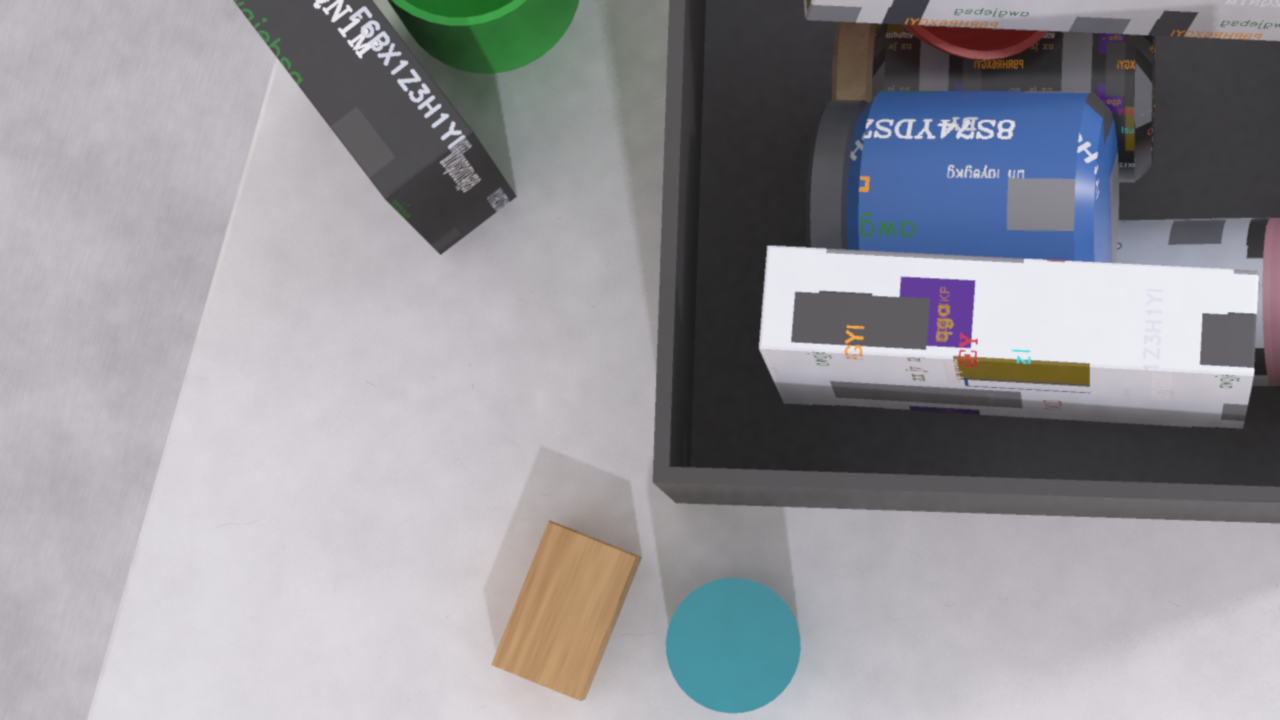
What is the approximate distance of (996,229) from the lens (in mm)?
1132

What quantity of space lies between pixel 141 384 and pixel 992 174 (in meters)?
1.176

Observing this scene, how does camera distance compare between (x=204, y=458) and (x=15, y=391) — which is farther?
(x=15, y=391)

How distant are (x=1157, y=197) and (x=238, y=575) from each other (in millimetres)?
402

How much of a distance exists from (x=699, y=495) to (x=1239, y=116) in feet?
0.933

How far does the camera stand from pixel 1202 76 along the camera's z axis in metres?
1.317

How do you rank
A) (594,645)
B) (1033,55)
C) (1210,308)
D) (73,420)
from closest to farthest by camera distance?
(1210,308) → (1033,55) → (594,645) → (73,420)

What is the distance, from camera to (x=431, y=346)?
132.7 centimetres

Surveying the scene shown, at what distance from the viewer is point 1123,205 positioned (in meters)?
1.315

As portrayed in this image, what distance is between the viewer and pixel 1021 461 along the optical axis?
1309 millimetres

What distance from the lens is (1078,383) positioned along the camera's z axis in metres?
1.086

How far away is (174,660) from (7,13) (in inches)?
39.83

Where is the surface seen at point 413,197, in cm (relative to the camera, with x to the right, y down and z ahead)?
(-8.2, -5.9, 118.0)

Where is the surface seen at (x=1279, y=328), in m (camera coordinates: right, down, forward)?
(0.240, -0.012, 1.223)

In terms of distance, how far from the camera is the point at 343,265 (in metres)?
1.331

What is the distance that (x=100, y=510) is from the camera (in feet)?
7.239

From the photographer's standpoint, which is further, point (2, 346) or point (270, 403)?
point (2, 346)
